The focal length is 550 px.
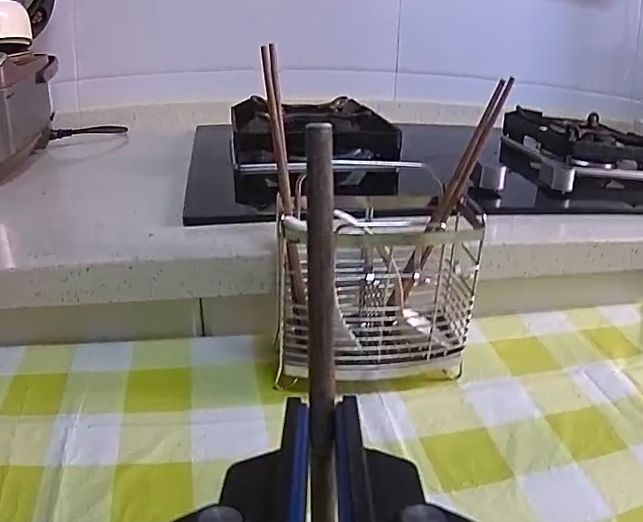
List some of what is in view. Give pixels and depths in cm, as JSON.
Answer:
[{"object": "rack", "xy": [378, 302], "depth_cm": 42.3}]

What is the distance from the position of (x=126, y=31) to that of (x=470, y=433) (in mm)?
873

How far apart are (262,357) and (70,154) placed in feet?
1.675

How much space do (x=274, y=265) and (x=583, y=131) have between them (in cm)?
61.0

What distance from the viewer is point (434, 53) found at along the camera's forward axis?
39.84 inches

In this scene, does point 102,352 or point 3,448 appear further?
point 102,352

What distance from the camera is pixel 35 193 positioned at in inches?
24.01

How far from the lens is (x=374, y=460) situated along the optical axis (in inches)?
3.82

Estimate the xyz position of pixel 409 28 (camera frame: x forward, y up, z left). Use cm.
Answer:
(98.3, 45.2, -17.0)

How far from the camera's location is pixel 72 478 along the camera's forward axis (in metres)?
0.339

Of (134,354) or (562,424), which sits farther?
(134,354)

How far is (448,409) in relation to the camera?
431 millimetres

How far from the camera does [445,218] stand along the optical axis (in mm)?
452

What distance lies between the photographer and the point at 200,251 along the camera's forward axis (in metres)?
0.464

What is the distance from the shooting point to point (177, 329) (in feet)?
1.652

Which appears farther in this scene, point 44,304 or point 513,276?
point 513,276

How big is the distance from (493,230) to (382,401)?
0.708 feet

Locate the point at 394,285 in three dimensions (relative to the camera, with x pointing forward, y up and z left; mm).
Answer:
(416, -19, -55)
